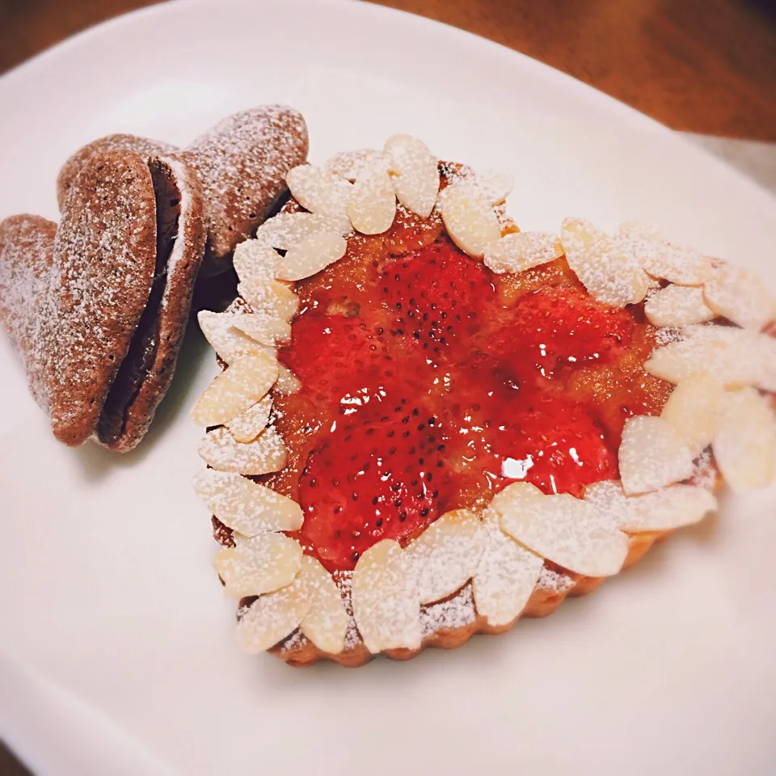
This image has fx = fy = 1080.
Prompt: How far is the sliced almond seen at [566, 534] from where the picture was taken? In millimetres, please. Tell me briefly.
Response: Estimated at 155mm.

Prompt: How far is the chocolate dacquoise cookie seen at [160, 307] from the sliced almond seen at [566, 534]? In millimetres, please. Tell me briefly.
Response: Straight line: 75mm.

Prompt: Compute the depth of the chocolate dacquoise cookie seen at [160, 307] in camera coordinates. In millimetres, please. Tell me briefly.
Response: 177mm or so.

Prompt: Checking: how far is the sliced strawberry seen at [535, 443] from my camera right now? In millimetres, please. Answer in a sentence.
Response: The sliced strawberry seen at [535, 443] sits about 160mm away.

